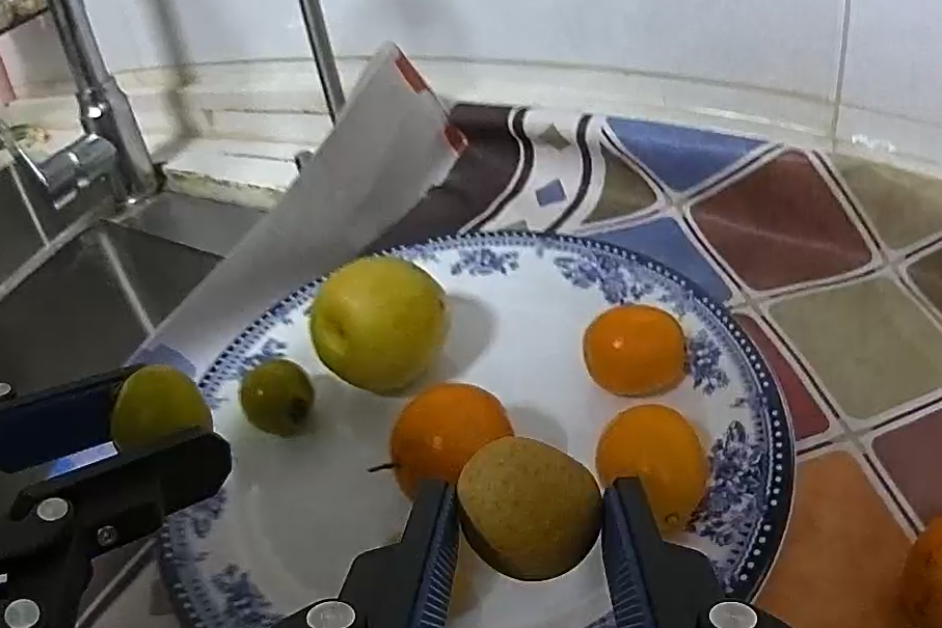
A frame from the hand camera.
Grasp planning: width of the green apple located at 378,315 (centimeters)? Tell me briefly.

Side to side, the width of the green apple located at 378,315 is about 4.7 centimetres.

